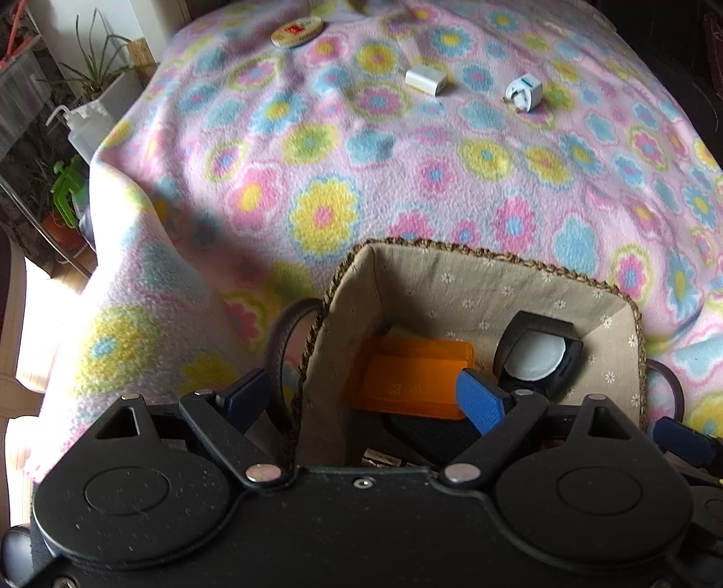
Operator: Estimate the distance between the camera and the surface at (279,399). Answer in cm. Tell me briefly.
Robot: It's about 16.5 centimeters away.
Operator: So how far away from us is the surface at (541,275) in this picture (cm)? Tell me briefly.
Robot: Depth: 21.5 centimeters.
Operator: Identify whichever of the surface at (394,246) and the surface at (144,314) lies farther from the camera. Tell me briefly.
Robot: The farther one is the surface at (394,246).
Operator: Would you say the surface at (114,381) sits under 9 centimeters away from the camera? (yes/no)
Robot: no
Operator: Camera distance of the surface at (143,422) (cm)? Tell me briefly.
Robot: Depth: 7.3 centimeters.
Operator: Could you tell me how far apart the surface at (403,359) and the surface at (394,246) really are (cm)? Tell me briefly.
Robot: Straight line: 8.6 centimeters.
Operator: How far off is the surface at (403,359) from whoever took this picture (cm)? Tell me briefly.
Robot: Somewhere near 25.1 centimeters.
